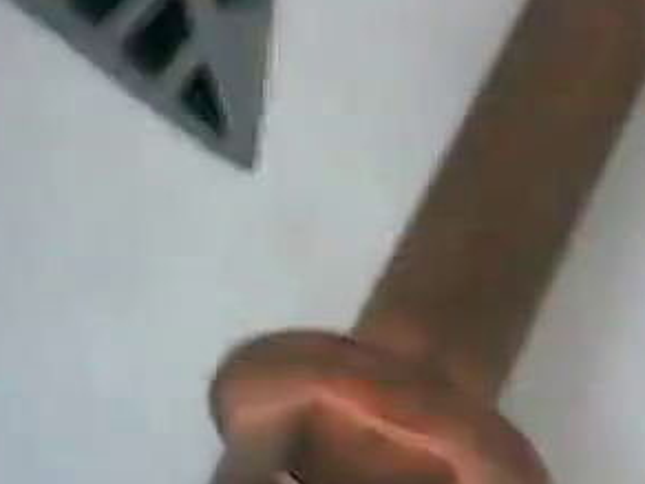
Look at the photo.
is the surface at <597, 482> more distant from the lens than the surface at <146, 129>
(Y/N) Y
Can you tell how far the surface at <637, 160> is from the camera, in cm? 15.9 centimetres
how far is the surface at <146, 129> from the surface at <403, 188> in real life
Report lengths in cm. 4.1 centimetres
In this photo, does the surface at <403, 188> lie less than 6 centimetres from the point the shot was taken from? (Y/N) N
